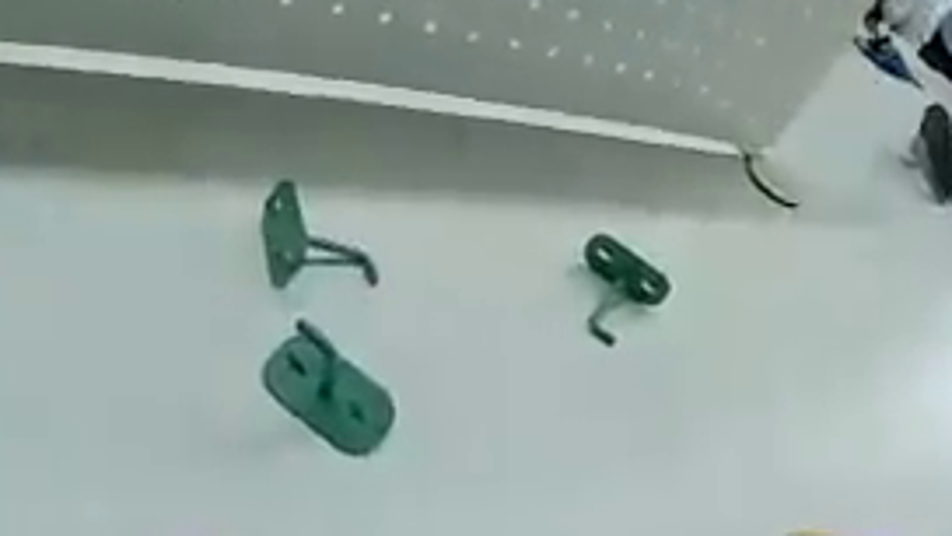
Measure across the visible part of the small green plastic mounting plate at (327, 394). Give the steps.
True size ≈ 4.5 cm
Opposite edges: (277, 348), (382, 441)
Size in pixels = √((382 − 277)² + (441 − 348)²) = 140 px
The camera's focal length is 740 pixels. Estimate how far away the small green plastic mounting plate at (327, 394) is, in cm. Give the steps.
Depth = focal length × true size / size in pixels = 740 × 4.5 / 140 = 23.8 cm
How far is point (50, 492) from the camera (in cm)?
16.3
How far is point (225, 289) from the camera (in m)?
0.25
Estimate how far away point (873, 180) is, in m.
0.68
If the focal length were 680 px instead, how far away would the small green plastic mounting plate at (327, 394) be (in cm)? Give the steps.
Depth = focal length × true size / size in pixels = 680 × 4.5 / 140 = 21.9 cm
